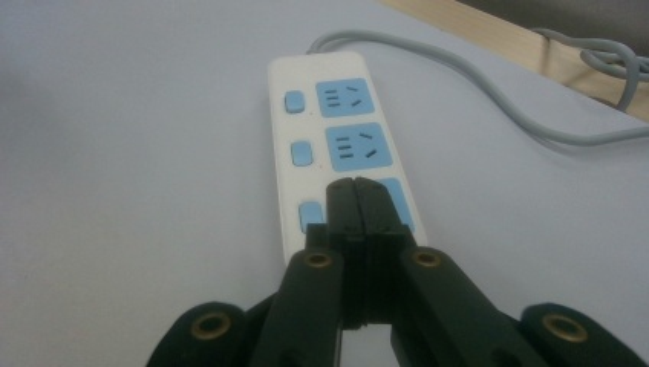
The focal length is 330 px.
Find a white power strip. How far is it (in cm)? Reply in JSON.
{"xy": [334, 144], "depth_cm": 19.7}
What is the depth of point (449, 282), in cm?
6.5
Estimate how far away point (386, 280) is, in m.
0.082
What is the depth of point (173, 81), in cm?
27.2
